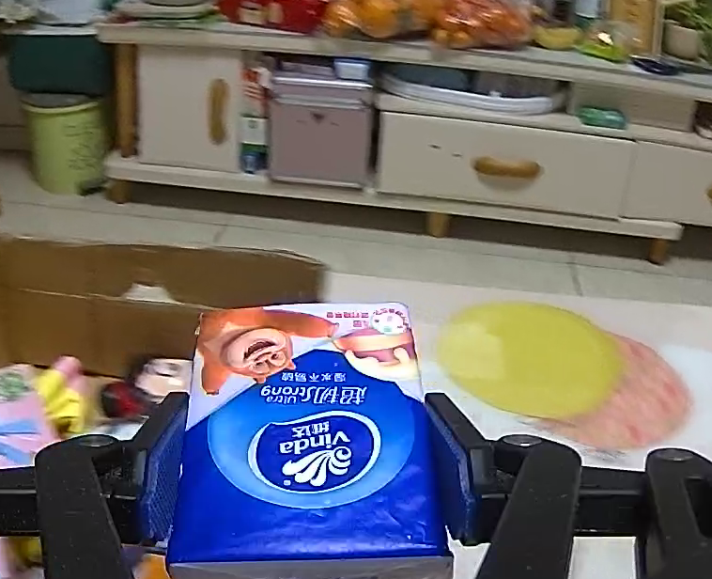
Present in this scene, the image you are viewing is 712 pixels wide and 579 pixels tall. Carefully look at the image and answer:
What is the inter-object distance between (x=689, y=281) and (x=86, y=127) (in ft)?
4.71

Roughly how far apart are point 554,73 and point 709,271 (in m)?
0.61

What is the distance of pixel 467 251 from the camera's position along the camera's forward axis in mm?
1510

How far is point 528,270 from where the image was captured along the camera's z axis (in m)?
1.45

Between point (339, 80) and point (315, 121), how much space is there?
9.9cm

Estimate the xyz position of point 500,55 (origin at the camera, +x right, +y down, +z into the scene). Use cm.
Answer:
(29.2, -46.1, 132.4)

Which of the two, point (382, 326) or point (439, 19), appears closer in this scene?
point (382, 326)

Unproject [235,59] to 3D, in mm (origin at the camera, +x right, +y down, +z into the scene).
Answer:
(-247, -474, 1379)

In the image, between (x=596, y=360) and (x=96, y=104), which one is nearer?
(x=596, y=360)

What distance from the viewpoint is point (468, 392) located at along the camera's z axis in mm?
439

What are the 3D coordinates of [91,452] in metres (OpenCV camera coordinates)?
(-0.040, 0.025, 0.100)

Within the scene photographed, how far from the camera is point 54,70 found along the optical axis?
147.1cm

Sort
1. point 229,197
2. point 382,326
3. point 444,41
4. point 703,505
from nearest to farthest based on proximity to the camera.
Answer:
point 703,505
point 382,326
point 444,41
point 229,197

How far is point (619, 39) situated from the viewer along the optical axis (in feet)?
4.41

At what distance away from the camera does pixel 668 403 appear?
436 millimetres

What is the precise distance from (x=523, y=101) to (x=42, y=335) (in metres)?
1.22

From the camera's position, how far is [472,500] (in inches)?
4.27

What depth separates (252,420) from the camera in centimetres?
13.3

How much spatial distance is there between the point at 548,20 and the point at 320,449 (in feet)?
4.94

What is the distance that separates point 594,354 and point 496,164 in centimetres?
99.1

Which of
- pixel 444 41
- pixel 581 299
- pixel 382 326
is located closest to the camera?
pixel 382 326

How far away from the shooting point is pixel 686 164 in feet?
4.52

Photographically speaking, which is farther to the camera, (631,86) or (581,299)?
(631,86)
